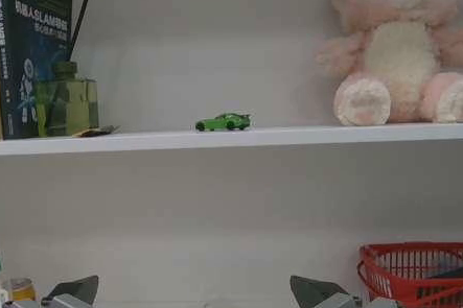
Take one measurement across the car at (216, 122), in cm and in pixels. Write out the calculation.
Real span: about 8.1 cm
Edges: (195, 123), (250, 121)
Span in the image = sqrt((250 - 195)^2 + (123 - 121)^2) = 55 px
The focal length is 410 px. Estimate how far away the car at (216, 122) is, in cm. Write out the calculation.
Depth = focal length * real span / span in the image = 410 * 8.1 / 55 = 60.4 cm
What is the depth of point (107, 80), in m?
0.767
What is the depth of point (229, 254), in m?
0.806
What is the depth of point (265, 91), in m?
0.747
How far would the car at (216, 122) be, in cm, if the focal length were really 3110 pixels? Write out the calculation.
Depth = focal length * real span / span in the image = 3110 * 8.1 / 55 = 458.0 cm
